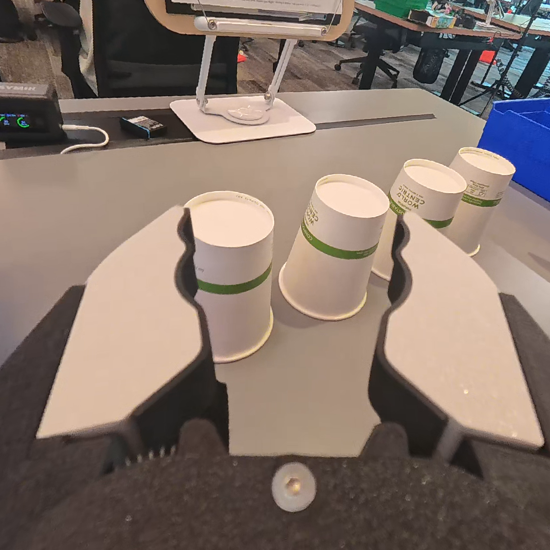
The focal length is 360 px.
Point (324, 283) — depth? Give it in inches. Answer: Around 12.3 in.
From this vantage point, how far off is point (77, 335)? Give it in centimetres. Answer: Around 7.9 cm.
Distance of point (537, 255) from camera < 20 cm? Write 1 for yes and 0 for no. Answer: 0
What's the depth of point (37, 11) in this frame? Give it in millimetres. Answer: Around 3142 mm.
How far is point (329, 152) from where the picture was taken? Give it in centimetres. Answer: Around 57.6 cm.
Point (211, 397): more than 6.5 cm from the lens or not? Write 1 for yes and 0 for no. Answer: 1
